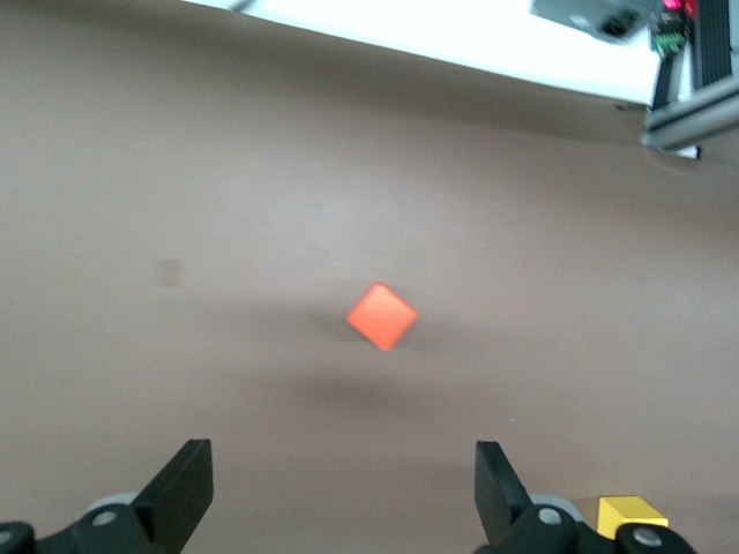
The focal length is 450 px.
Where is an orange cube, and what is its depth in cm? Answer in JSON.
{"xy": [381, 316], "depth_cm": 44.3}
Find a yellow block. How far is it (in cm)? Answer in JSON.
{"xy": [617, 510], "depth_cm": 49.2}
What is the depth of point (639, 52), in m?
0.498
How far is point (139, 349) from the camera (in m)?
0.476
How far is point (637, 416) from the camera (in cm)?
51.5
